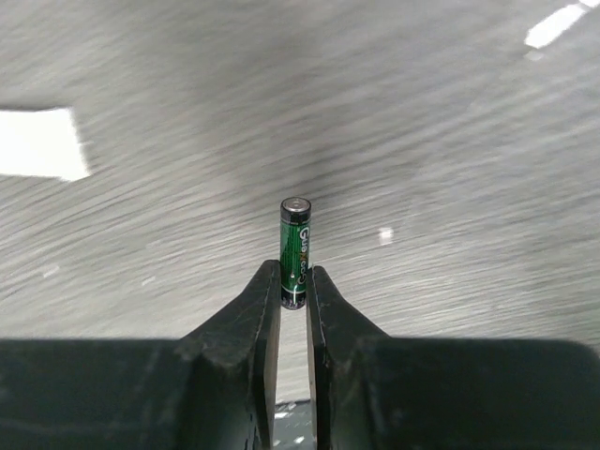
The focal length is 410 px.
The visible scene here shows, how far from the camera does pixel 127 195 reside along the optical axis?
0.536 feet

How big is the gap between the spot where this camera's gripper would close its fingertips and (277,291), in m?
0.03

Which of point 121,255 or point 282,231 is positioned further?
point 121,255

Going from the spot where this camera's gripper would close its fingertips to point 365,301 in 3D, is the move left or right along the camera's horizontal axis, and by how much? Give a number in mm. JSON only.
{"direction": "right", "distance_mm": 31}

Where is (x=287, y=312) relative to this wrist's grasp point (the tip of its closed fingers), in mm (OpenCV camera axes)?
(-4, 24, 41)

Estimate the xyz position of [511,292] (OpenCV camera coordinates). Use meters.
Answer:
(0.088, 0.028, 0.167)

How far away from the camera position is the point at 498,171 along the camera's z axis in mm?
137

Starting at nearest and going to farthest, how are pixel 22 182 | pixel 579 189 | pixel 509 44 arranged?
pixel 509 44 < pixel 579 189 < pixel 22 182

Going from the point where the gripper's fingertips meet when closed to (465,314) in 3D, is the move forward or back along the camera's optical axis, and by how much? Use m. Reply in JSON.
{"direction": "forward", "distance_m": 0.028}

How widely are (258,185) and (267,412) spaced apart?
82 millimetres

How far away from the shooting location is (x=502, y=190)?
0.463 ft

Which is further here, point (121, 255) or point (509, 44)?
point (121, 255)

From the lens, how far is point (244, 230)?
166 mm

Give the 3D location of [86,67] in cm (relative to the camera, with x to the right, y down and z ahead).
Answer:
(-7.1, -5.2, 13.5)

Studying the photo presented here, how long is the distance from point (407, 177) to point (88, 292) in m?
0.16

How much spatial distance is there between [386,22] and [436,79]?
2.3 centimetres

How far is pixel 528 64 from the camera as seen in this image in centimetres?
11.7

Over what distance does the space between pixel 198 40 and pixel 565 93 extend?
113 millimetres

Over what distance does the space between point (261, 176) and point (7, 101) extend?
0.312 feet

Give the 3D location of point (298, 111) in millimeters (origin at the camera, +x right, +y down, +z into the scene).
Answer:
(0, -38, 134)

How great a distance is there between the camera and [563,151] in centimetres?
13.0

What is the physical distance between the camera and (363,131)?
13.6cm

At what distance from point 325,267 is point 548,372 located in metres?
0.14

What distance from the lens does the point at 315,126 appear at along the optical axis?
13.6cm

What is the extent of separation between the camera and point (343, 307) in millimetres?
100

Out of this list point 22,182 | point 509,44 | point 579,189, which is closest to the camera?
point 509,44

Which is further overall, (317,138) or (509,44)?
(317,138)
